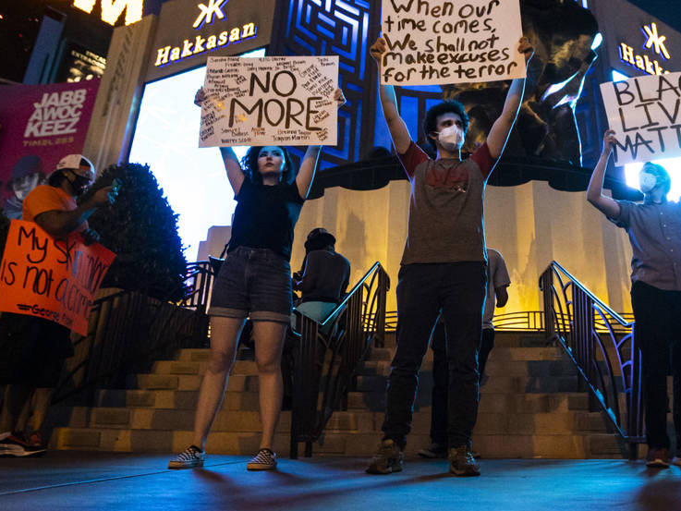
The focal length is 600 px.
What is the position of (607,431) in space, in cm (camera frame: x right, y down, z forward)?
(203, 134, 443)

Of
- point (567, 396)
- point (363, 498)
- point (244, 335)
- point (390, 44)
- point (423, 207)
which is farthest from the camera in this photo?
point (244, 335)

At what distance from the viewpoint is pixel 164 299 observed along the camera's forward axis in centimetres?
865

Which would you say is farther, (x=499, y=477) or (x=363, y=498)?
(x=499, y=477)

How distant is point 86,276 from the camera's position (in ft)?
13.3

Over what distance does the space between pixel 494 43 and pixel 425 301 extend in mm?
1764

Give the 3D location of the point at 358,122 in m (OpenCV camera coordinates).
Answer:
(0.60, -4.33, 19.24)

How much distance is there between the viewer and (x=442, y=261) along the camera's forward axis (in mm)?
2801

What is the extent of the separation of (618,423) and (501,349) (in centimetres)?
210

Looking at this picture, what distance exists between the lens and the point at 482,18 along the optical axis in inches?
142

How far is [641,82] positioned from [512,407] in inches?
106

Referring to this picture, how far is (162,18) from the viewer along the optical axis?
22.4m

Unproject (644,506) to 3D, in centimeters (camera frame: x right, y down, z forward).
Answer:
(83, 68, 159)

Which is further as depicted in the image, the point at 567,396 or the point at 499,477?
the point at 567,396

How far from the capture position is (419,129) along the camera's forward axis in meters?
18.6

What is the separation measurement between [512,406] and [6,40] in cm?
4481

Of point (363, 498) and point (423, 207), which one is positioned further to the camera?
point (423, 207)

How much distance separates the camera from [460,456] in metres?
2.62

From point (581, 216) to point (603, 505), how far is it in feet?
28.4

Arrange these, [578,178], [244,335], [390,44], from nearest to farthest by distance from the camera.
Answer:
[390,44]
[244,335]
[578,178]

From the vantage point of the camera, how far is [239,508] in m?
1.62

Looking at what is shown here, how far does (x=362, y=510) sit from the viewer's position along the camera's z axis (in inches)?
62.5

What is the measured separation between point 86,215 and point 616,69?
1939 cm
